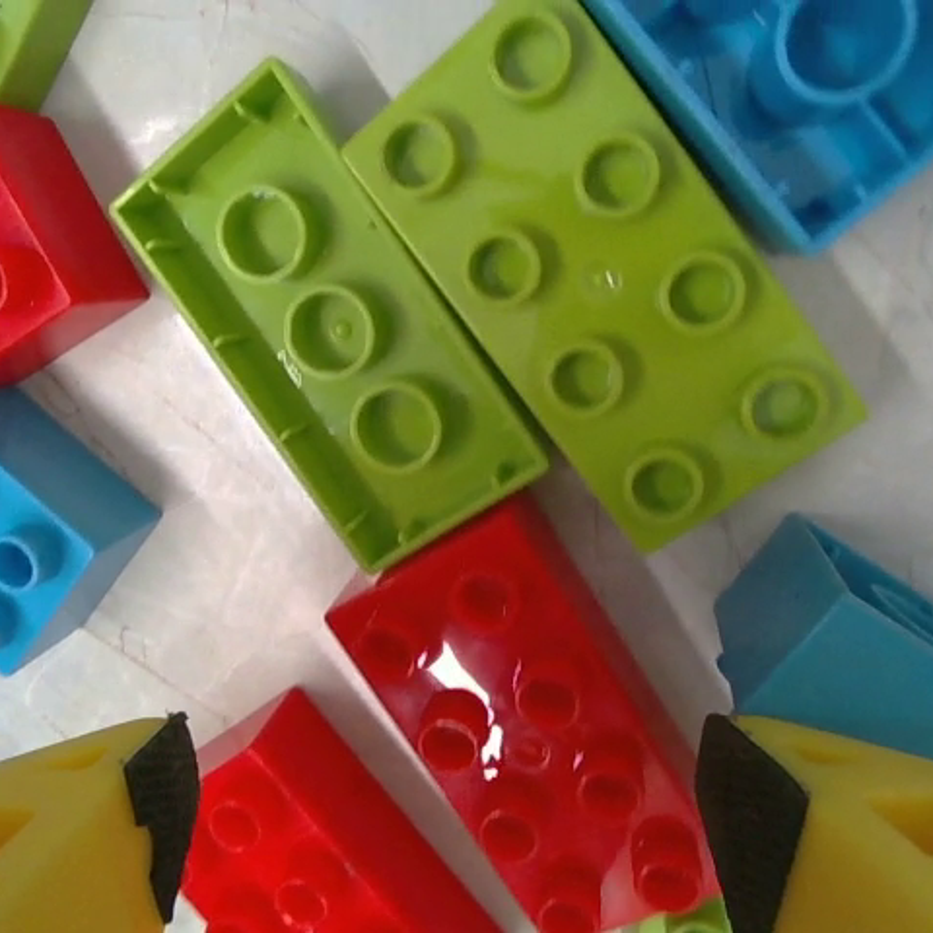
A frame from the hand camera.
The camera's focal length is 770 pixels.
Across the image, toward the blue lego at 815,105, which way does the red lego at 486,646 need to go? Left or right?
right
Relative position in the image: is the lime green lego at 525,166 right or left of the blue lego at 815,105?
left
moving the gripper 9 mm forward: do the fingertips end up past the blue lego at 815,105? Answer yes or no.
no
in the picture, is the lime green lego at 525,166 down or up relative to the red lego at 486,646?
up
